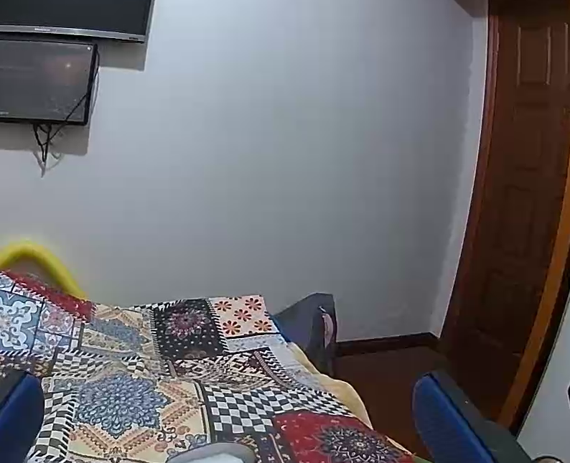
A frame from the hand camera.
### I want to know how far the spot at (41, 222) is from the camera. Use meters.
1.383 meters.

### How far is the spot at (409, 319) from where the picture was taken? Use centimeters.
228.3 centimeters.

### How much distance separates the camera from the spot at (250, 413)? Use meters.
0.558 meters.

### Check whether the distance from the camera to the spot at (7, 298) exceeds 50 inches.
No.

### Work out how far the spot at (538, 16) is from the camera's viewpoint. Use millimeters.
1741 millimeters.

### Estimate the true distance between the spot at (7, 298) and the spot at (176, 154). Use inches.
38.1 inches.

